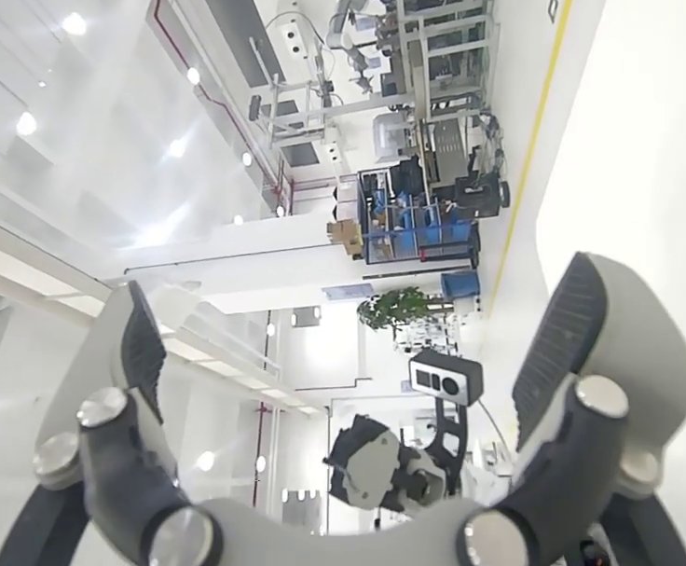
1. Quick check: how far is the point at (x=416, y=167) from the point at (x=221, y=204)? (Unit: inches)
Around 137.1 in.
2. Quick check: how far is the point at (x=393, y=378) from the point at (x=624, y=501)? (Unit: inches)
Around 296.5 in.
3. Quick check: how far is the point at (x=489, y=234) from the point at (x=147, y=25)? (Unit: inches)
Around 210.1 in.
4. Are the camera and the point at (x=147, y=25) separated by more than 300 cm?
Yes.
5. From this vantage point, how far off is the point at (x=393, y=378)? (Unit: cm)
Around 739.2 cm.
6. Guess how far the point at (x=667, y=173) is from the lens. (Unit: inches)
Around 13.1 in.
